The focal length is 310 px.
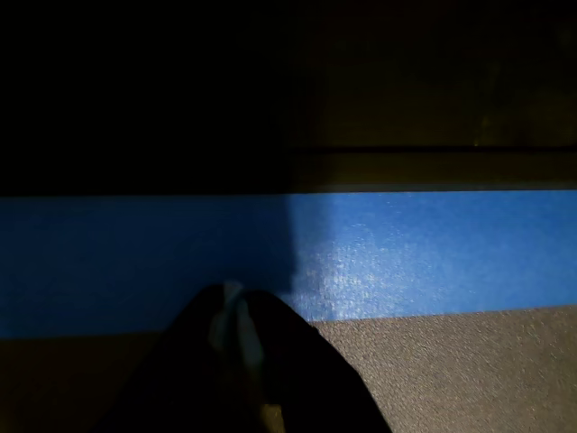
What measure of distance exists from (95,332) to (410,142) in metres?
0.132

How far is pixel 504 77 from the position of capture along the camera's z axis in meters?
0.109

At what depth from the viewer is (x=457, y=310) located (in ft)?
0.396

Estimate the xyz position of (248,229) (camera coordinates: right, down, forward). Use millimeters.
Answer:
(-5, -3, 111)

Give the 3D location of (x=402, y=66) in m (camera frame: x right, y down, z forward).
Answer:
(0.047, -0.057, 0.106)

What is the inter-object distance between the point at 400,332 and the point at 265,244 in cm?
6.3

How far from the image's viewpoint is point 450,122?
110 millimetres

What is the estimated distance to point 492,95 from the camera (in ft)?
0.360

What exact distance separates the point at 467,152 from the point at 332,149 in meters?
0.049

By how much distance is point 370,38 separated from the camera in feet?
0.338

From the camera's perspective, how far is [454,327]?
0.122 metres

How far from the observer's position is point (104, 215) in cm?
10.6

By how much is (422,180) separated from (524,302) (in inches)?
2.53

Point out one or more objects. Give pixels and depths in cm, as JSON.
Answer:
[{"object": "blue strip", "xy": [432, 252], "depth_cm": 11.6}]

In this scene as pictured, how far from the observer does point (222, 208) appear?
0.109 m
